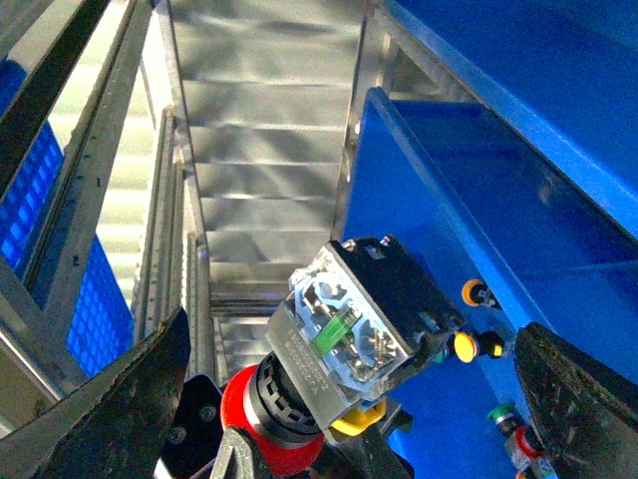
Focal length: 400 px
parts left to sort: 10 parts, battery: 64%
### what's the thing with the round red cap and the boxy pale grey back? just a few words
a push button switch

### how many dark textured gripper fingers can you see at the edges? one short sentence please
there are two, one on each side.

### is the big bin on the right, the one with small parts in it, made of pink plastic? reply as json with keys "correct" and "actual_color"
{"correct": false, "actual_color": "blue"}

### Where along the depth axis is point (165, 367), counting from the camera in cm?
~8.5 cm

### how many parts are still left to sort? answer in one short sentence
there are 10 parts left to sort.

### What's the z-distance of the held red button at (261, 413) from the camera in cm?
~18.0 cm

### Does the gap between the lens and point (176, 39) exceed 250 cm?
no

